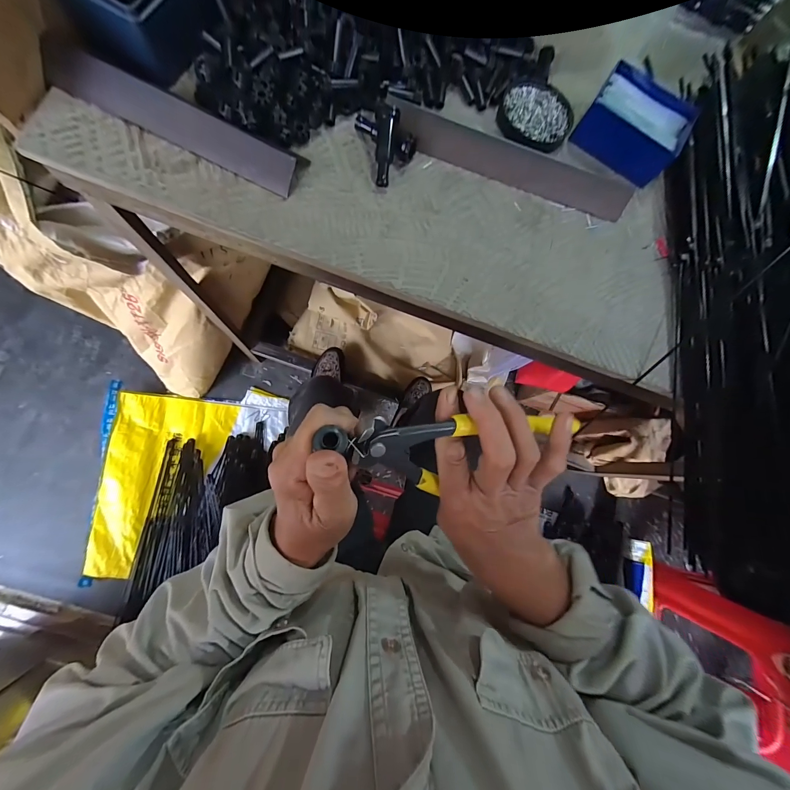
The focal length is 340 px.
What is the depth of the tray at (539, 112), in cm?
39.8
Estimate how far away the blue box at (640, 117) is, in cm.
39.2
